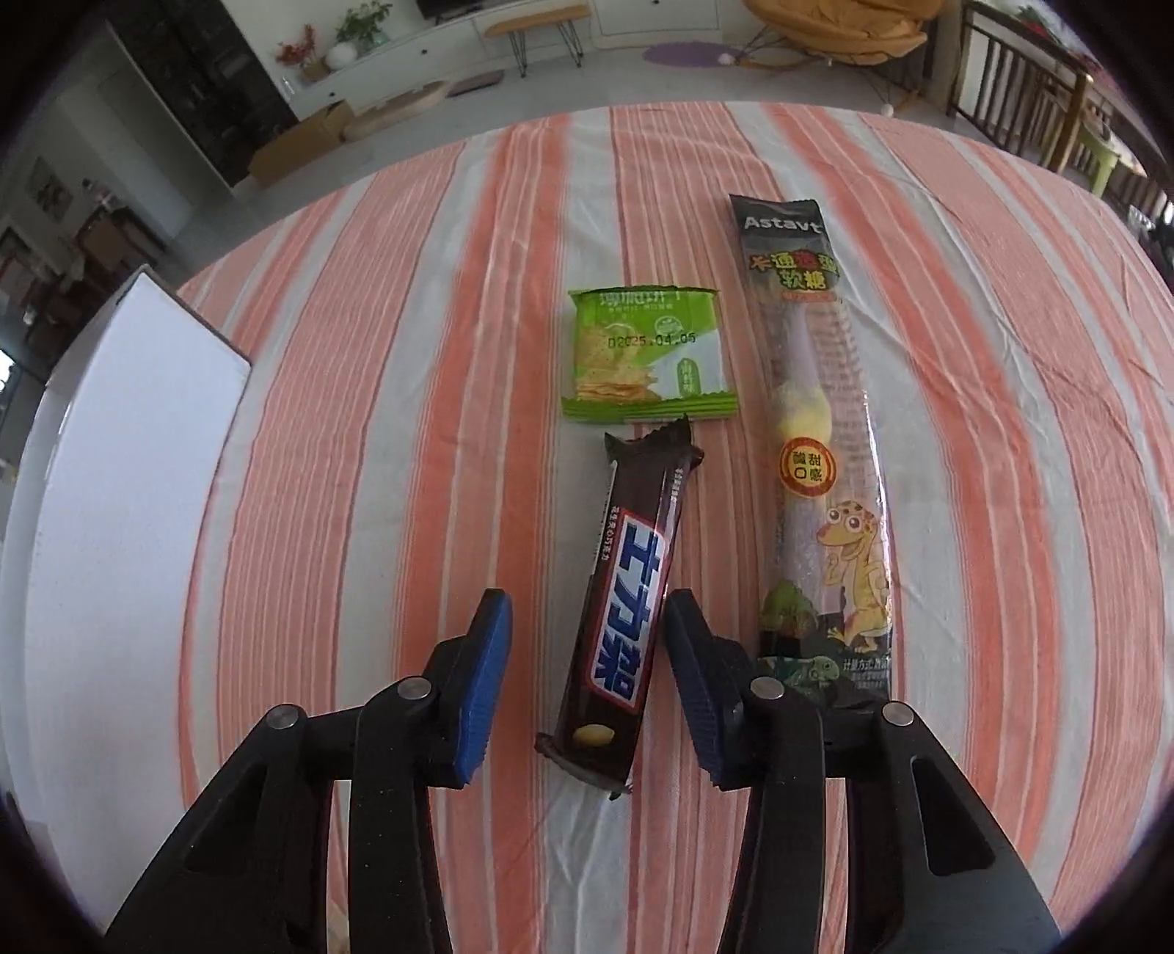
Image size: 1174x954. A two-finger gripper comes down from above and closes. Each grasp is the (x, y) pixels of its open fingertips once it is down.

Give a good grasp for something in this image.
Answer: [[570, 511], [726, 512]]

